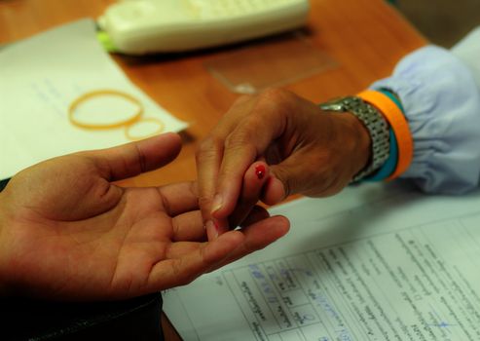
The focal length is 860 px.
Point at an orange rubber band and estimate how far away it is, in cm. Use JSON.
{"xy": [395, 127], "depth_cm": 57.5}
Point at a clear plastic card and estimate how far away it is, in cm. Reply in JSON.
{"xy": [270, 63], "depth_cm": 67.9}
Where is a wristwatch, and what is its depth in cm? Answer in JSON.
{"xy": [371, 126], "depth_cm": 56.9}
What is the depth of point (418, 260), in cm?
52.9
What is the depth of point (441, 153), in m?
0.582
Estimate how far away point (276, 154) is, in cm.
53.8
